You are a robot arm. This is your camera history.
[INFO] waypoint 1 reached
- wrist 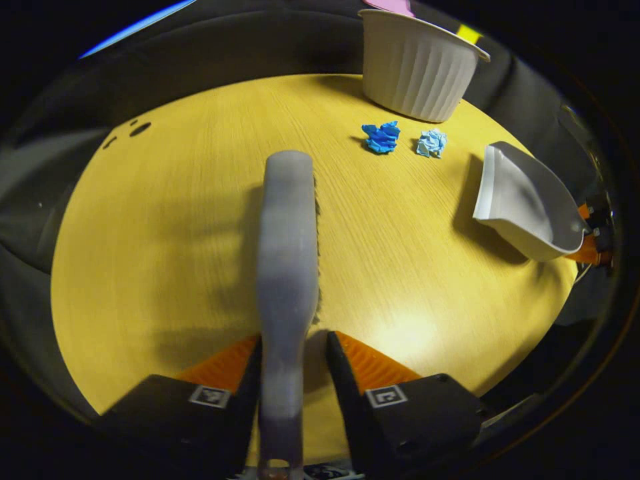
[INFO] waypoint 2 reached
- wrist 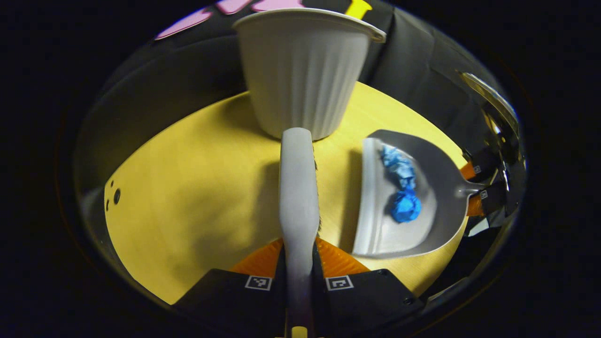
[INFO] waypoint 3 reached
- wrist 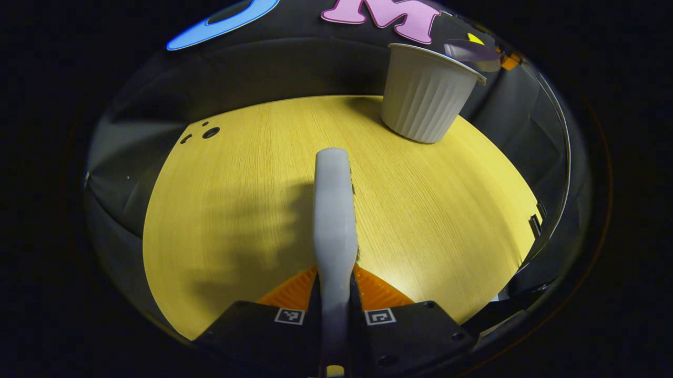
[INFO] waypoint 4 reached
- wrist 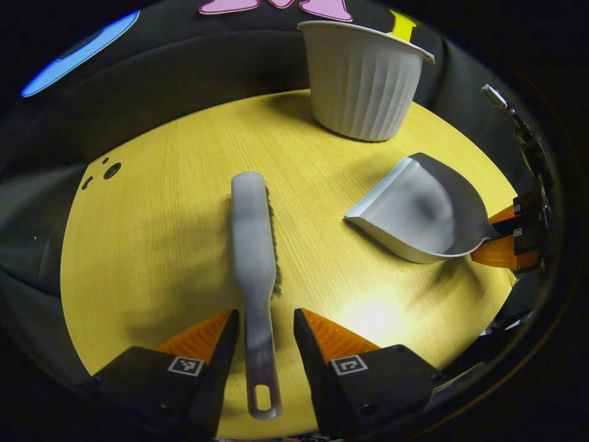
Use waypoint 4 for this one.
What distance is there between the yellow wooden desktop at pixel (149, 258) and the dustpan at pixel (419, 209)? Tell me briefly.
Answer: approx 32.5 centimetres
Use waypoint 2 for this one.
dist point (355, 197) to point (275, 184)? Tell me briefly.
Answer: Around 12.4 centimetres, point to point.
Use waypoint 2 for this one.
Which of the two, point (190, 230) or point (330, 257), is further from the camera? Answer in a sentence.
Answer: The more distant is point (190, 230).
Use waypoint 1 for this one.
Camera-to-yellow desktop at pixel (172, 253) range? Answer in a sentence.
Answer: That's 15.0 centimetres.
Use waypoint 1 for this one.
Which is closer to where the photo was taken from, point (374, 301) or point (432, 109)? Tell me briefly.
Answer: Closer: point (374, 301)
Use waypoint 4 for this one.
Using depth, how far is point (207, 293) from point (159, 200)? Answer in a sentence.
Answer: That's roughly 14.7 centimetres.
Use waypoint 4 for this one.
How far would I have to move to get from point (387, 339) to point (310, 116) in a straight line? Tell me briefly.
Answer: Approximately 37.8 centimetres.
